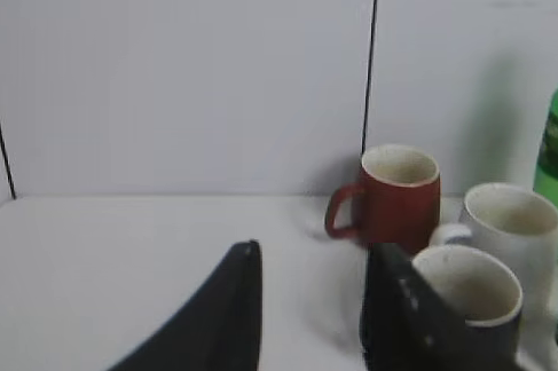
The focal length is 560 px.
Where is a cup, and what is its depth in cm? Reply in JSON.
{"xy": [395, 191], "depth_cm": 53.5}
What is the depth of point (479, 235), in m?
0.482
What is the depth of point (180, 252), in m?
0.556
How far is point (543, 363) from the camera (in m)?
0.449
